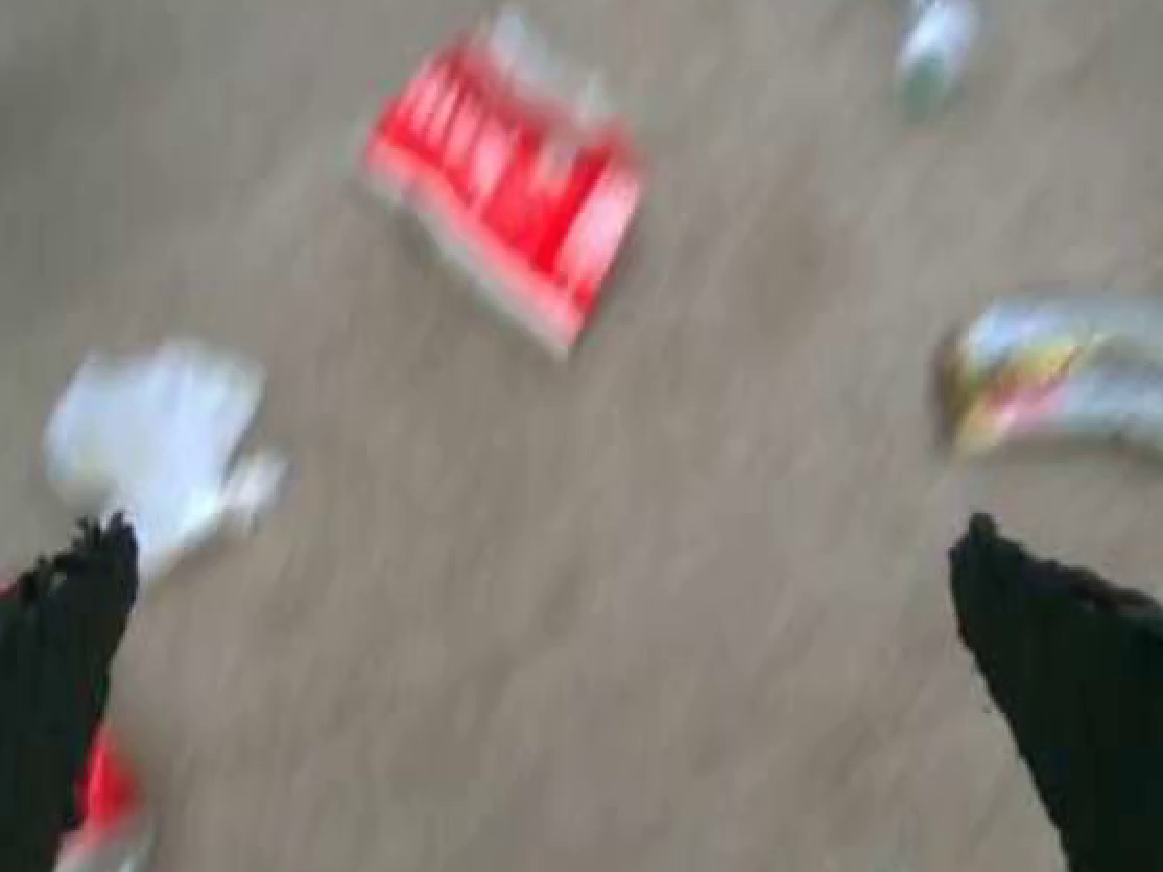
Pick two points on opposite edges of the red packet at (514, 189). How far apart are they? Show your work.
Actual span ≈ 11.5 cm
Edges: (445, 259), (606, 98)
Span in the image = √((606 − 445)² + (259 − 98)²) = 228 px
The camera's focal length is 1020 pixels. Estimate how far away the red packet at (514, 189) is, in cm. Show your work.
Depth = focal length × actual span / span in the image = 1020 × 11.5 / 228 = 51.4 cm
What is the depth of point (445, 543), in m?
0.450
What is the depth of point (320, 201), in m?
0.533
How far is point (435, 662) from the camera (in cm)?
42.8
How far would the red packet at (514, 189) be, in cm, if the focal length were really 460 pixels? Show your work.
Depth = focal length × actual span / span in the image = 460 × 11.5 / 228 = 23.2 cm
